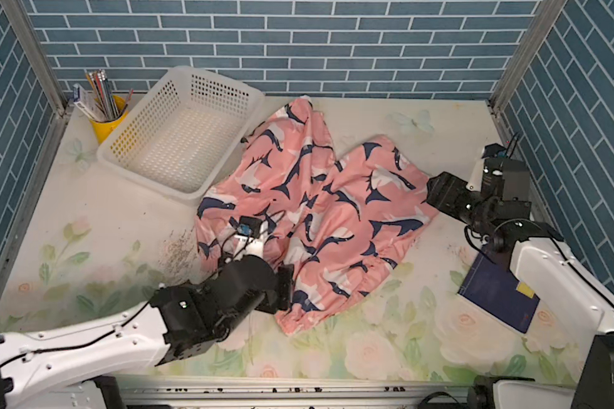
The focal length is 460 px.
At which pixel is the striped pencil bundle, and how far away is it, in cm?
(109, 107), 106.9 cm
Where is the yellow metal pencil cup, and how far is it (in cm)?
(101, 129), 105.4 cm
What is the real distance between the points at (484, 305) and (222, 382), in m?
0.513
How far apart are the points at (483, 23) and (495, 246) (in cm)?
65.1
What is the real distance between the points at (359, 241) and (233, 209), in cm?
27.7
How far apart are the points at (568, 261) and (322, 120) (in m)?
0.666
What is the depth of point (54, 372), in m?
0.456
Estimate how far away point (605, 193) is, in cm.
88.9
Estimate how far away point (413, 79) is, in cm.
122.2
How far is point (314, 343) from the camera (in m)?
0.845
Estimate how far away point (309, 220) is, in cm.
98.4
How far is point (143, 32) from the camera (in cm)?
110.4
